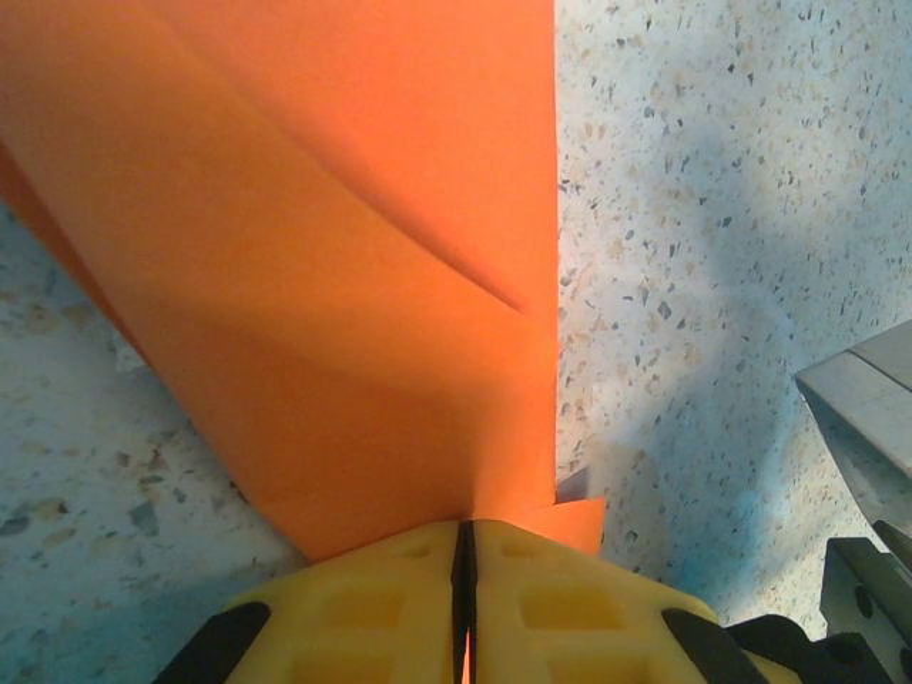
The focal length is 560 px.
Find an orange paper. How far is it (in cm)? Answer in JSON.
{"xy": [299, 193], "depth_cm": 6.3}
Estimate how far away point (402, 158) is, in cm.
7.1
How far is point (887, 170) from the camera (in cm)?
17.7
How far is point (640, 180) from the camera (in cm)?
10.5
